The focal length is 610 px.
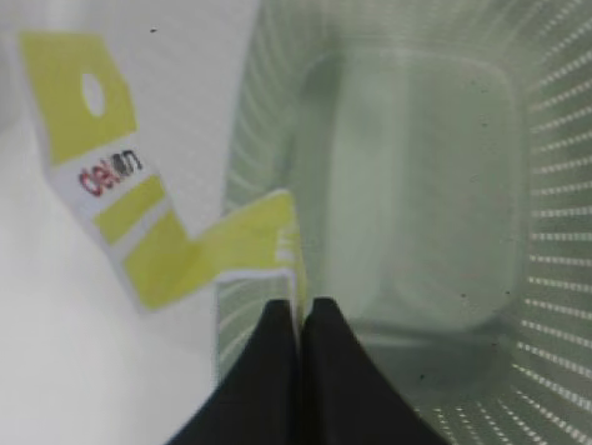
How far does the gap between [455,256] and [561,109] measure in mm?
84

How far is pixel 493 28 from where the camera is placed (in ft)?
0.93

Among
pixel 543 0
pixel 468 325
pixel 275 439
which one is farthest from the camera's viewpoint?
pixel 468 325

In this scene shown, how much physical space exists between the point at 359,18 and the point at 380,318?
145 mm

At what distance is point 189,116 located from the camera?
1.014 ft

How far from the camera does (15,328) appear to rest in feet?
1.00

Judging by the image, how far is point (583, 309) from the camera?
242 mm

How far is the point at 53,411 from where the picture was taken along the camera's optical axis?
0.30m

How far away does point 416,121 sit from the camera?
0.31 m

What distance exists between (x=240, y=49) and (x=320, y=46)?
0.136 ft

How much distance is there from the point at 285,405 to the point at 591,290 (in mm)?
194

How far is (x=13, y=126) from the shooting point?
308mm

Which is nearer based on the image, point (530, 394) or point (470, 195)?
point (530, 394)

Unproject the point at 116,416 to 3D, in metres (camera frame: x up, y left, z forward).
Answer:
(-0.093, 0.086, 0.303)

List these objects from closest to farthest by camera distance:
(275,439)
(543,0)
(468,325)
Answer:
1. (275,439)
2. (543,0)
3. (468,325)

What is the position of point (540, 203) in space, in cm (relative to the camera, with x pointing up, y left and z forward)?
(0.9, -11.2, 28.2)

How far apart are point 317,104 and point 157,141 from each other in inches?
3.26

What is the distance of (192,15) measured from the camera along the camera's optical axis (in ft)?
1.02

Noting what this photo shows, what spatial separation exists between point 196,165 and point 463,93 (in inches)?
5.51

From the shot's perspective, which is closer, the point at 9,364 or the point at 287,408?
the point at 287,408

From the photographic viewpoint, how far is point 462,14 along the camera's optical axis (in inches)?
11.01

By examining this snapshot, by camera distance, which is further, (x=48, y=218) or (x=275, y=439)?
(x=48, y=218)

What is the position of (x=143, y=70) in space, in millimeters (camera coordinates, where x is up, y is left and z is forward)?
(77, 78, 310)
